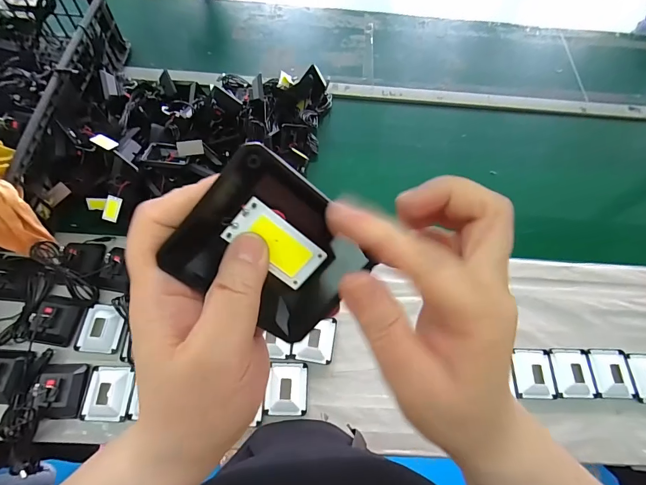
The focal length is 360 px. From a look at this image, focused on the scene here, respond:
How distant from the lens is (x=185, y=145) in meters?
0.669

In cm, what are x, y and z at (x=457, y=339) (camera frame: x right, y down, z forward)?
(5.4, 3.9, 14.5)

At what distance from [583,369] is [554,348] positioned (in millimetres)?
52

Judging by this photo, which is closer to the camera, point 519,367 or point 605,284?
point 519,367

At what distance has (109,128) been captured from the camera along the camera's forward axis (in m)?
0.711

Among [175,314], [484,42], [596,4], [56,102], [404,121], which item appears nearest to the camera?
[175,314]

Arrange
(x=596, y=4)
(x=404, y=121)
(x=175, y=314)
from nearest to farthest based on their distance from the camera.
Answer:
1. (x=175, y=314)
2. (x=404, y=121)
3. (x=596, y=4)

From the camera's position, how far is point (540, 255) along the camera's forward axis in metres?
1.782

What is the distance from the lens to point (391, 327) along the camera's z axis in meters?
0.147

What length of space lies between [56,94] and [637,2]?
1.891m

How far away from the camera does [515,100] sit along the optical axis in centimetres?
86.1

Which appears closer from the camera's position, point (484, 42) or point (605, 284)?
point (605, 284)

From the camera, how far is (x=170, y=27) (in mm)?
1037

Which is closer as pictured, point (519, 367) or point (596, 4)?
point (519, 367)

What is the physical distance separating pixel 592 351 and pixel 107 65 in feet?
3.818

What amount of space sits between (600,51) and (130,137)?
4.149ft

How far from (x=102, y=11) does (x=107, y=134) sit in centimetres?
33.2

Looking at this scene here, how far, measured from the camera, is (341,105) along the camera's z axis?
89.1 cm

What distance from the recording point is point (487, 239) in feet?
0.518

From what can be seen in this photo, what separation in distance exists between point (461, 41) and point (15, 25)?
1.130 metres

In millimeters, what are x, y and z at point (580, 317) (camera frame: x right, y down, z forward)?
(474, 139, 668)

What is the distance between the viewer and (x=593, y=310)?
2.224 feet

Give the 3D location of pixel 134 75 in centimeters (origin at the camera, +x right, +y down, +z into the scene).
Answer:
(-45.6, -40.2, 87.6)
